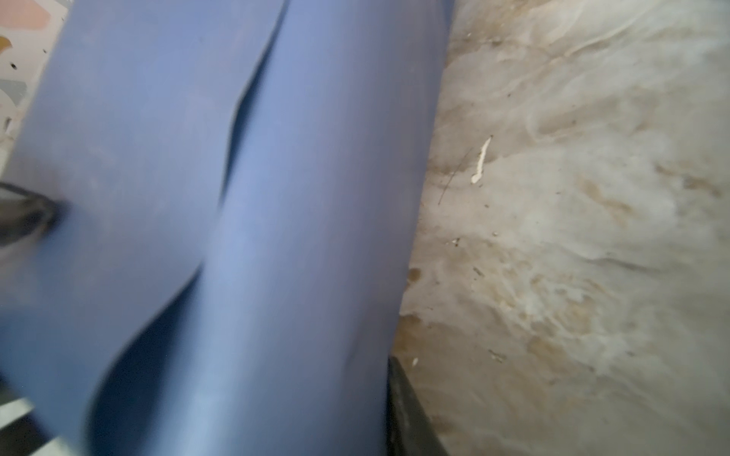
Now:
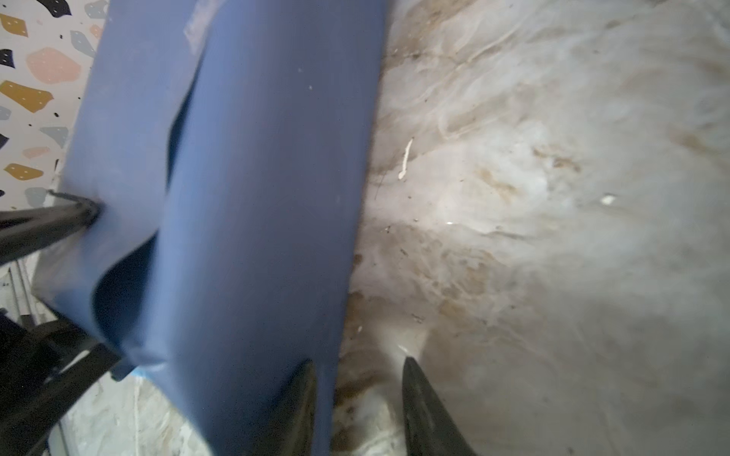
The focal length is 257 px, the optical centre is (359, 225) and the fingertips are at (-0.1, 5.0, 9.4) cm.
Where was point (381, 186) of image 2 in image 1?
[448, 189]
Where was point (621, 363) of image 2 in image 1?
out of view
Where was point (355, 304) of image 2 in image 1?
[409, 330]
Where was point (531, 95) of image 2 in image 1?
[651, 101]
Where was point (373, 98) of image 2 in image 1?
[438, 86]
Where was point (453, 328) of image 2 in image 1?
[547, 373]
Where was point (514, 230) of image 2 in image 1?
[631, 259]
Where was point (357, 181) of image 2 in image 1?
[418, 183]
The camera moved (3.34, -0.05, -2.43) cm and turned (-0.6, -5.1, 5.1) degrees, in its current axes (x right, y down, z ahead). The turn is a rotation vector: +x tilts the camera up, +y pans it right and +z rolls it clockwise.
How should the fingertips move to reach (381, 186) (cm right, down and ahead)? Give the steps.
Match in image 1: (448, 189)
Lens distortion: small
Without the rotation = (448, 189) rotated by (0.6, 5.1, -5.1) degrees = (471, 176)
Disparity in x = 471 - 381 = 90 px
Pixels from centre = 471 - 359 = 112 px
Depth = (focal length · move right - pixels from centre · move ahead) / disparity = (257 · 3.34 - 112 · (-2.43)) / 90 = (858.38 - (-272.16)) / 90 = 1130.54 / 90 = 12.6 cm
Right of the camera = (x - centre x) · depth / focal length = (381 - 359) · 12.6 / 257 = 1.1 cm
Down from the camera = (y - centre y) · depth / focal length = (186 - 225) · 12.6 / 257 = -1.9 cm
Offset = (right, down, depth) - fingertips = (1.1, -1.9, 12.6) - (-0.1, 5.0, 9.4) = (1.2, -6.9, 3.2) cm
Between the fingers? no
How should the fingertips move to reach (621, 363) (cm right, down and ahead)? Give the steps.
Match in image 1: out of view, so can't triangulate
Estimated depth ≈ 7.6 cm
Right of the camera ≈ 7.8 cm
Down from the camera ≈ 3.8 cm
Offset = (right, down, depth) - fingertips = (7.8, 3.8, 7.6) - (-0.1, 5.0, 9.4) = (7.9, -1.2, -1.8) cm
Between the fingers? no
